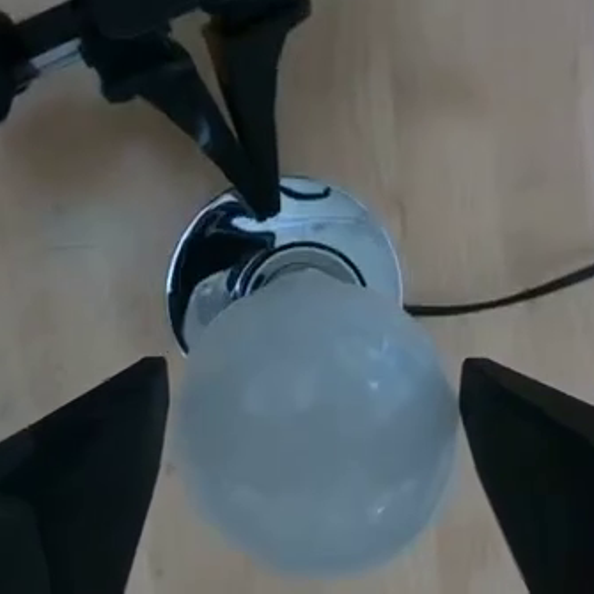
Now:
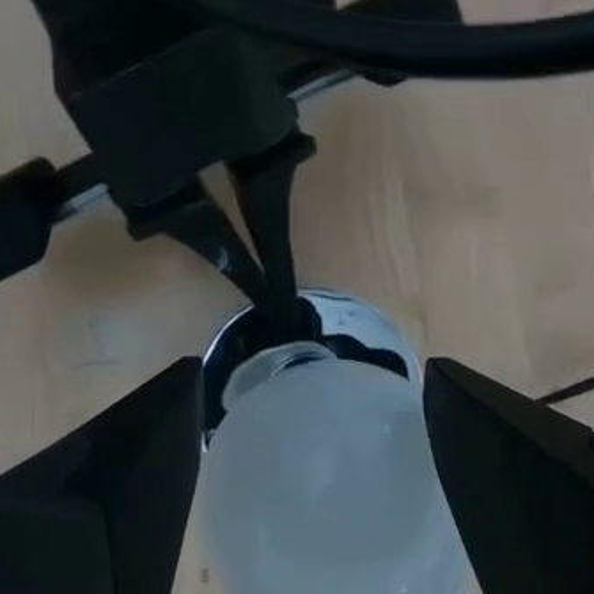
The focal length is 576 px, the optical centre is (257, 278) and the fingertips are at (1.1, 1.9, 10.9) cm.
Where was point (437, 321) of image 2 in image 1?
[415, 215]
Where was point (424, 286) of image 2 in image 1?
[405, 178]
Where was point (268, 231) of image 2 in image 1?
[251, 107]
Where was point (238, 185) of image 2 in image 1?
[219, 50]
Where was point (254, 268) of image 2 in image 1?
[235, 148]
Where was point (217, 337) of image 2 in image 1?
[192, 224]
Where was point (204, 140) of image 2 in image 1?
out of view
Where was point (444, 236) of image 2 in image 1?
[427, 128]
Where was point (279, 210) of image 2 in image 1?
[265, 81]
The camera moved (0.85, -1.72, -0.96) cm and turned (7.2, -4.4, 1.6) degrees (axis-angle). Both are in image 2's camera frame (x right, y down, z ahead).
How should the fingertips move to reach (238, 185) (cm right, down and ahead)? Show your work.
Match in image 1: (219, 50)
Lens distortion: small
Corrected for the turn = (219, 50) rotated by (-7.2, 4.4, -1.6) degrees = (259, 131)
Disparity in y = 131 - 185 = -54 px
Pixels from centre = 131 - 278 = -147 px
Depth = (focal length * move down - pixels from centre * move ahead) / disparity = (576 * (-1.72) - (-147) * (-0.96)) / (-54) = (-990.72 - 141.12) / (-54) = -1131.84 / (-54) = 21.0 cm
Right of the camera = (x - centre x) * depth / focal length = (238 - 257) * 21.0 / 576 = -0.7 cm
Down from the camera = (y - centre y) * depth / focal length = (185 - 278) * 21.0 / 576 = -3.4 cm
From the fingertips = (right, down, depth) - fingertips = (-0.7, -3.4, 21.0) - (1.1, 1.9, 10.9) = (-1.8, -5.3, 10.1) cm
Between the fingers? no
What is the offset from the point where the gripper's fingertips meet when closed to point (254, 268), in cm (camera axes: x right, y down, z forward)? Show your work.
Match in image 1: (235, 148)
Lens distortion: small
Corrected for the turn = (235, 148) rotated by (-7.2, 4.4, -1.6) degrees = (277, 222)
Disparity in y = 222 - 268 = -46 px
Pixels from centre = 222 - 278 = -56 px
Depth = (focal length * move down - pixels from centre * move ahead) / disparity = (576 * (-1.72) - (-56) * (-0.96)) / (-46) = (-990.72 - 53.76) / (-46) = -1044.48 / (-46) = 22.7 cm
Right of the camera = (x - centre x) * depth / focal length = (254 - 257) * 22.7 / 576 = -0.1 cm
Down from the camera = (y - centre y) * depth / focal length = (268 - 278) * 22.7 / 576 = -0.4 cm
From the fingertips = (right, down, depth) - fingertips = (-0.1, -0.4, 22.7) - (1.1, 1.9, 10.9) = (-1.2, -2.3, 11.8) cm
Between the fingers? no
